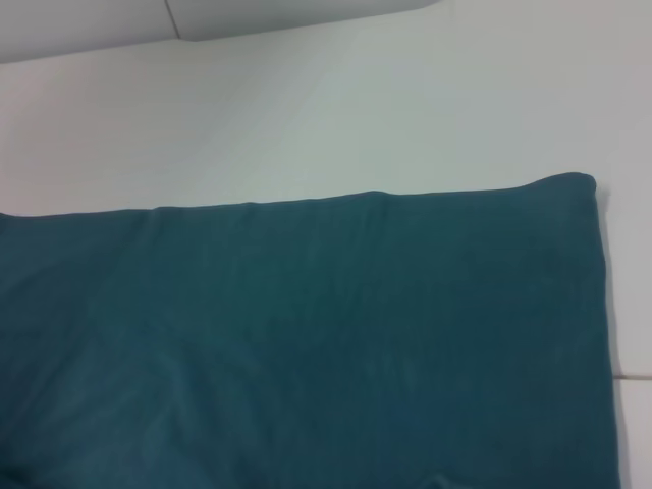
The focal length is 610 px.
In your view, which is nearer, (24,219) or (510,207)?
(510,207)

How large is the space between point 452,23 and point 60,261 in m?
0.493

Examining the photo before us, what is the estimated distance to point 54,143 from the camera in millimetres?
699

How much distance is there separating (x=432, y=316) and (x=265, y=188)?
21.5cm

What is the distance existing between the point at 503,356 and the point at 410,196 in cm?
16.9

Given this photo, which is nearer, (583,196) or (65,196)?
(583,196)

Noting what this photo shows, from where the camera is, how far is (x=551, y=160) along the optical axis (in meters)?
0.466

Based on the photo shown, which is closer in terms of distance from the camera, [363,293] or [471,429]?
[471,429]

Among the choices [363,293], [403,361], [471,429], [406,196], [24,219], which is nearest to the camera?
[471,429]

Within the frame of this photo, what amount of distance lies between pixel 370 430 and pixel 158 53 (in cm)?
69.4

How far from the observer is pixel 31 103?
814 millimetres

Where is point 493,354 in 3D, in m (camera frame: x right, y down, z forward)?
(0.088, 0.058, 0.338)

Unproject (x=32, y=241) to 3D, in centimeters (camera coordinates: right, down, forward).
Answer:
(-25.9, -0.5, 53.9)

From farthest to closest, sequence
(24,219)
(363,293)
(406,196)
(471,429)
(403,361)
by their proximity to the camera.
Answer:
1. (24,219)
2. (406,196)
3. (363,293)
4. (403,361)
5. (471,429)

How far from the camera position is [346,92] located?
63.9 centimetres

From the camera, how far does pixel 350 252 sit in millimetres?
433

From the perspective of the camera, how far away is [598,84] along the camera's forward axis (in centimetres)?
53.8

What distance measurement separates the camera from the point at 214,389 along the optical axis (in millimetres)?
361

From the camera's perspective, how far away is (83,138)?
69.2cm

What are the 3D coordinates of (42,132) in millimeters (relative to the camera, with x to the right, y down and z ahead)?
(-338, -134, 728)

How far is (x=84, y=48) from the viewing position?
0.925 meters

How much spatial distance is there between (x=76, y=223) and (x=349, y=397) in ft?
1.090

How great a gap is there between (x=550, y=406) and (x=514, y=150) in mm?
242
